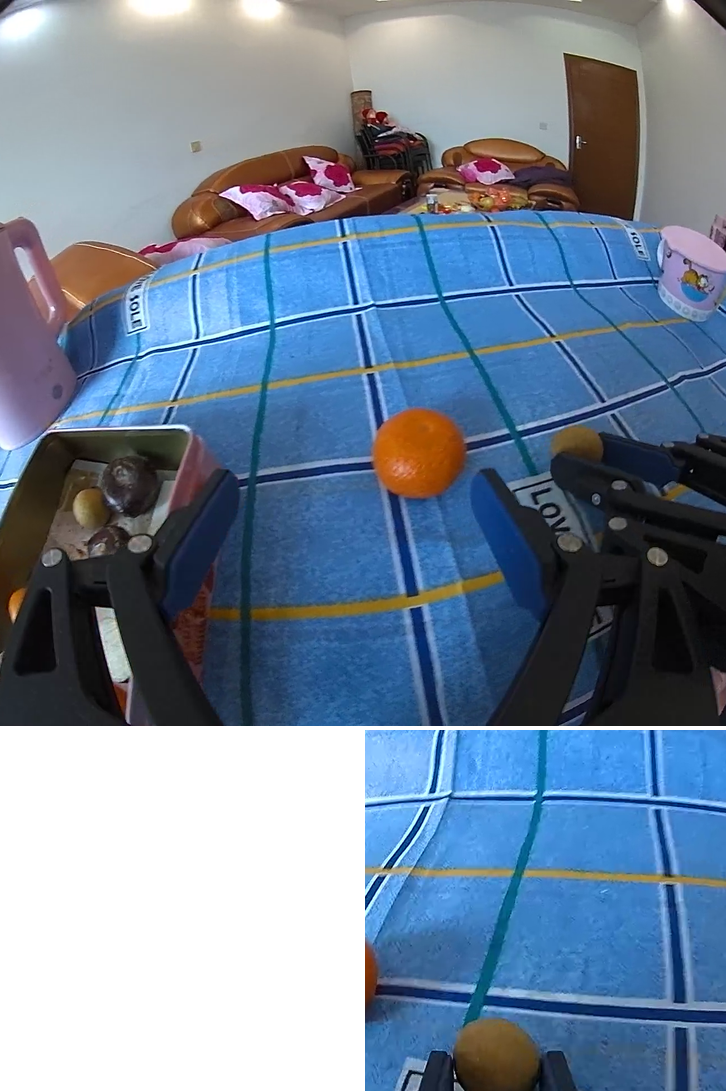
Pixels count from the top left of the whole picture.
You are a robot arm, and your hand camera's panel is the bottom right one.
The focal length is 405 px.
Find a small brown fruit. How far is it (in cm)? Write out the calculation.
Pixel: (496, 1060)
Edge pixels: (455, 1062), (539, 1062)
Apparent size = 539 - 455 = 84 px
Actual size: about 2.4 cm
Depth = focal length * actual size / apparent size = 405 * 2.4 / 84 = 11.6 cm
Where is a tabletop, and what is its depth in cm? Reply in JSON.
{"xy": [620, 940], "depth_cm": 16.6}
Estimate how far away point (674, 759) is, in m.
0.230
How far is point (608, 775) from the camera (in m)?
0.245
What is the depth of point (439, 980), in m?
0.167
